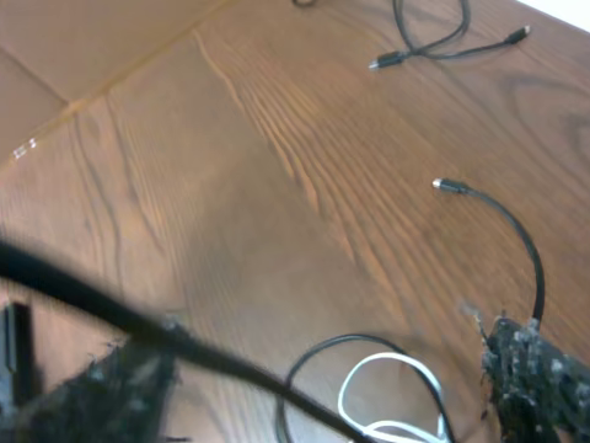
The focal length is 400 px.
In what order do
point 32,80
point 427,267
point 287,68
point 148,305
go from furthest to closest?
point 32,80 > point 287,68 > point 148,305 > point 427,267

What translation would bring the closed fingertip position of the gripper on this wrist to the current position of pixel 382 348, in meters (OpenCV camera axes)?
(0.071, 0.075, 0.245)

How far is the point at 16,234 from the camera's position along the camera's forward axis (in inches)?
25.35

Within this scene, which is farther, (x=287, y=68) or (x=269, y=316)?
(x=287, y=68)

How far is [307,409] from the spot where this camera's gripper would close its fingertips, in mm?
278

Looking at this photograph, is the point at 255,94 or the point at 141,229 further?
the point at 255,94

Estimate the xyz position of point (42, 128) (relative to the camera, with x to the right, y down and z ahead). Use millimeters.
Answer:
(-465, -172, 761)

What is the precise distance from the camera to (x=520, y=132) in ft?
1.253

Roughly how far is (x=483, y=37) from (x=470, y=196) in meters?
0.221

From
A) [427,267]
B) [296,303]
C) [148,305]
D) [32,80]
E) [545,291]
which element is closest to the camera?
[545,291]

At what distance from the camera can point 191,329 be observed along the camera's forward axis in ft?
1.409

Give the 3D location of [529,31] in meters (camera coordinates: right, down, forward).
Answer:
(0.268, -0.217, 0.435)

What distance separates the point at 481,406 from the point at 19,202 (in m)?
0.733

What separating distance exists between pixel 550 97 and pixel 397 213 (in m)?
0.195

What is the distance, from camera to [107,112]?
0.714 meters

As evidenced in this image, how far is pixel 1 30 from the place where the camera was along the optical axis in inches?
25.23

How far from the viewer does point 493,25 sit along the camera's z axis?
46.1cm

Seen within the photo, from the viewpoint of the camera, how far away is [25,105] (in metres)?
0.723

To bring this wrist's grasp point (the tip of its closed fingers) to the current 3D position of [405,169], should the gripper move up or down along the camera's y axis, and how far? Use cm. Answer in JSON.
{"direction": "up", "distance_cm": 9.0}

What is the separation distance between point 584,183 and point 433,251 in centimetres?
14.4

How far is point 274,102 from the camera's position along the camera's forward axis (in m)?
0.550

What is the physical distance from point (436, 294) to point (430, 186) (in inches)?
4.45

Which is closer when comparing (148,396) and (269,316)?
(148,396)

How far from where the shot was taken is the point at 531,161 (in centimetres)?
36.3

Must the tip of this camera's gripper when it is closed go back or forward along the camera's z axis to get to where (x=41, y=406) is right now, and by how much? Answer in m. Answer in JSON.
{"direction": "back", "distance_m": 0.030}

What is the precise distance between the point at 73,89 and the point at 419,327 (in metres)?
0.726

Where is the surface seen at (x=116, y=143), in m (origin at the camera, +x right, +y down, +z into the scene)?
(-0.285, -0.125, 0.656)
